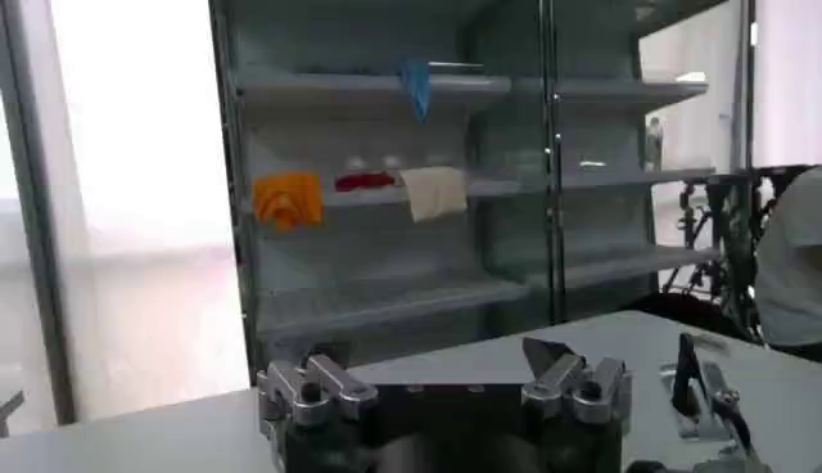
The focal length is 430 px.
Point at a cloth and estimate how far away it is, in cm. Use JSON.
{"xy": [434, 184], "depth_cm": 132.7}
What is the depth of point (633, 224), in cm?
209.6
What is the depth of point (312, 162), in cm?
157.9
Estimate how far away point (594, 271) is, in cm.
162.4
